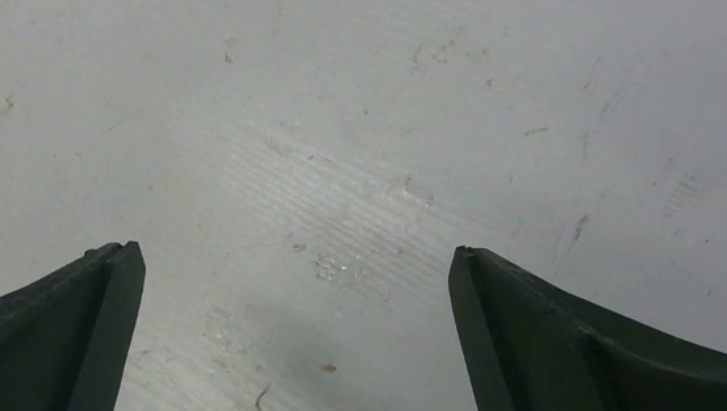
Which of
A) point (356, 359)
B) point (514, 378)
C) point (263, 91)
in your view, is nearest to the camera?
point (514, 378)

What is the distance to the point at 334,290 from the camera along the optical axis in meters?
0.214

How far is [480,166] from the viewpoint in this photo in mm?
214

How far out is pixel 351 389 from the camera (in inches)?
8.18

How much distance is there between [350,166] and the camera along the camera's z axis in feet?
0.726

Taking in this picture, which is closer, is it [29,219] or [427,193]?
[427,193]

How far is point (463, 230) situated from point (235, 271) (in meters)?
0.088

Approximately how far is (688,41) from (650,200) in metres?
0.060

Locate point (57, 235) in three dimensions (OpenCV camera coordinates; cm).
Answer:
(-13.2, 1.3, 23.4)

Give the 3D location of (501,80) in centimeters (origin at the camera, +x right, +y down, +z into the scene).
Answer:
(5.1, -4.7, 21.9)

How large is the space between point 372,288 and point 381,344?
0.020 m

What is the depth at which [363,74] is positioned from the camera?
8.93 inches

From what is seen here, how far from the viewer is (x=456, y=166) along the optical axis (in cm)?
21.6

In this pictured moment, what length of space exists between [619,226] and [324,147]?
10.9 centimetres

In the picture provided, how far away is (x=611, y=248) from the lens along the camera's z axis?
0.668ft

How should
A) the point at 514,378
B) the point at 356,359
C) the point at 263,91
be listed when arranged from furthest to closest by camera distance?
the point at 263,91
the point at 356,359
the point at 514,378

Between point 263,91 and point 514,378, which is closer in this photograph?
point 514,378

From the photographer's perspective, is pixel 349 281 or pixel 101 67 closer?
pixel 349 281

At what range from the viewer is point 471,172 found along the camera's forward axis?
0.215 meters

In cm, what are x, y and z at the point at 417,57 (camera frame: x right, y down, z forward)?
(2.1, -5.8, 22.5)

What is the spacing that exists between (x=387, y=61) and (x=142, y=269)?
0.415 feet

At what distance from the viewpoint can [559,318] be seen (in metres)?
0.096

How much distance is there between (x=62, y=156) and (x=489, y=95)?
0.600ft
